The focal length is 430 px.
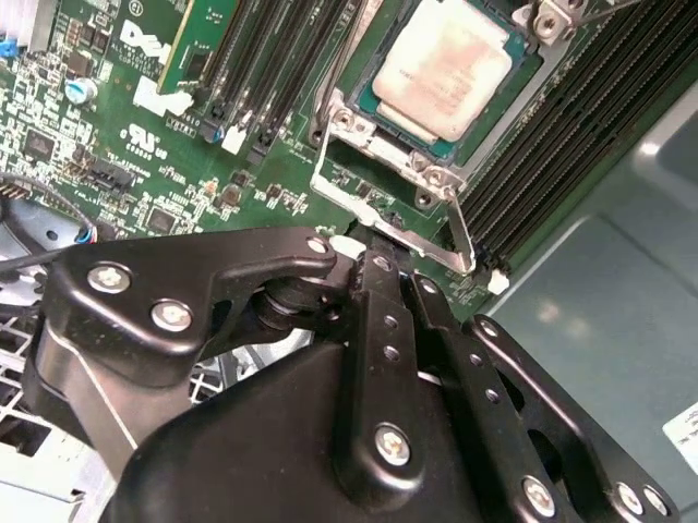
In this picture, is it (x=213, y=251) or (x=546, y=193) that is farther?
(x=546, y=193)

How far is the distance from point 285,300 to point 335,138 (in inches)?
3.86

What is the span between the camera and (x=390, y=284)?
0.12 metres

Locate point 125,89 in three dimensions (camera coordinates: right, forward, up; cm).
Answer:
(-9.0, 17.5, 6.9)

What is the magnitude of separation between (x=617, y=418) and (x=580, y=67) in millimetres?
132

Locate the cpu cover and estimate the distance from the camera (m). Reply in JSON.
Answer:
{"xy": [360, 136], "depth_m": 0.180}

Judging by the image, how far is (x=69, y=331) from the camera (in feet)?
0.21

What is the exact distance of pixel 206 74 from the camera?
0.17m

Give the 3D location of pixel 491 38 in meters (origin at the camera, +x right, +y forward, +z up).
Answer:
(0.054, 0.159, 0.082)

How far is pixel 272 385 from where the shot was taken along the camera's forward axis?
7.0 cm

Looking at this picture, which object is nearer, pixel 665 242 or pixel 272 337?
pixel 272 337

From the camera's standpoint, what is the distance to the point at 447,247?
8.19 inches

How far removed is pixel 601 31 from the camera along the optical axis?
16.4 centimetres

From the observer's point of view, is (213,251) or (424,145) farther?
(424,145)

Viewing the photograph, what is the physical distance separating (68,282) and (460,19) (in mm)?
154

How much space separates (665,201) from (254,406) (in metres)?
0.17

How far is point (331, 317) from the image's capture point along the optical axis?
0.11 meters

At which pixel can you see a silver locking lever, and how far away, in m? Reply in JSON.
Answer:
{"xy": [412, 240], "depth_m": 0.155}

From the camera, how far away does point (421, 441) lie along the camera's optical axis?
0.214 feet
